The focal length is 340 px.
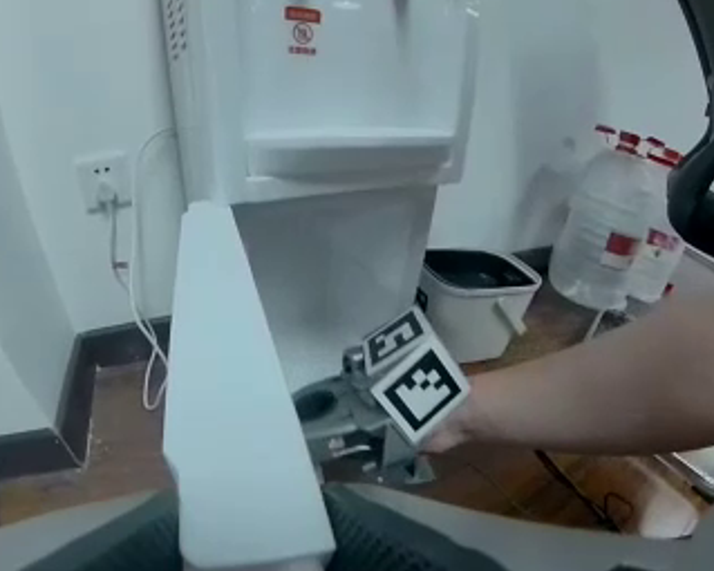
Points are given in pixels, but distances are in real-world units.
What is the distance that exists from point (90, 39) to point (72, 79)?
6.7 centimetres

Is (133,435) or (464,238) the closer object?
(133,435)

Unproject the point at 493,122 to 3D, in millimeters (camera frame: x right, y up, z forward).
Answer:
(346, 394, 814)

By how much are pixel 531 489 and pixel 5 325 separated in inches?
32.10

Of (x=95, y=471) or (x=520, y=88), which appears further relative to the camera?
(x=520, y=88)

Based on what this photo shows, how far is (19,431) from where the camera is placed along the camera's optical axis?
29.0cm

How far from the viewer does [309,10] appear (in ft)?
0.877

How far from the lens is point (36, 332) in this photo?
0.343m

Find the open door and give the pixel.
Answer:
[229, 399]

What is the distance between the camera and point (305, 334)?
1.572 feet

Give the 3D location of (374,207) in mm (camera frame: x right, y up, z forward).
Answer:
(24, 96, 425)

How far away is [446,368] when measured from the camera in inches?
10.49

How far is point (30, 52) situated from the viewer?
0.288 meters

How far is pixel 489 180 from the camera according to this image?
0.893 metres

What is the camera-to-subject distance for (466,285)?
0.795 m

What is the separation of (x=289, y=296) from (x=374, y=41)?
0.307 meters

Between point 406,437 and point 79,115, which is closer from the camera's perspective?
point 406,437

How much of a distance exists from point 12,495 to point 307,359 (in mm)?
527
